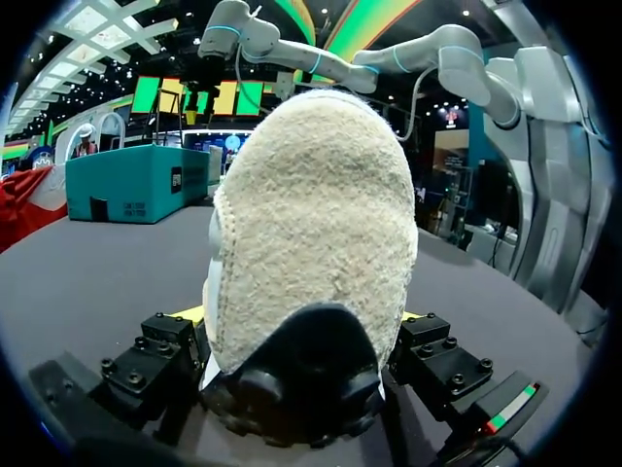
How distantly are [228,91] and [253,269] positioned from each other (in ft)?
20.113

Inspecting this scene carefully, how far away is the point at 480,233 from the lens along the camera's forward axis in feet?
2.743

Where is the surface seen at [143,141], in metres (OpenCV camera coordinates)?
(-2.176, -1.234, 1.935)

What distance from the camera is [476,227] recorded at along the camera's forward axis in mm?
928

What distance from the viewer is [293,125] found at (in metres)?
0.051

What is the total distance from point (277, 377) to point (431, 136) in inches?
136.53

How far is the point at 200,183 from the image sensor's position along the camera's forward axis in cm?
53.9

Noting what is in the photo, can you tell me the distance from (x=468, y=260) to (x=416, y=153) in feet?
8.625

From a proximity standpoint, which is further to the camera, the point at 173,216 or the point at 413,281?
the point at 173,216

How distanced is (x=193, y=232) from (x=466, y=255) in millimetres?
507

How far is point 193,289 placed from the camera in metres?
0.156

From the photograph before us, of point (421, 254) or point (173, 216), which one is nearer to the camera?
point (421, 254)

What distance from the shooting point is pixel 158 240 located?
0.237 m

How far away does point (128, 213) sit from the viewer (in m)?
0.274

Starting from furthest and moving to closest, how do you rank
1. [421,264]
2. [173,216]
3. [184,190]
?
[184,190] → [173,216] → [421,264]

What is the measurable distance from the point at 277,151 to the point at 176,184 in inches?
16.77

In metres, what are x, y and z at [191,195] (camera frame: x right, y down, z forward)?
(-0.294, -0.099, 0.475)

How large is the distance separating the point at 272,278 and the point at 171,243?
0.821ft

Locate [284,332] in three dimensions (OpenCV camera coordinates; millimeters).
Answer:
(-5, 25, 48)

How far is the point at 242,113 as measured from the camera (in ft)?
15.365

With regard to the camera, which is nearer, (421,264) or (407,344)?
(407,344)

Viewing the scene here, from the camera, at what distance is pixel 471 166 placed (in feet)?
4.798

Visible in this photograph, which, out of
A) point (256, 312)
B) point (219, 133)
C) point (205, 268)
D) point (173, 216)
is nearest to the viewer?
point (256, 312)
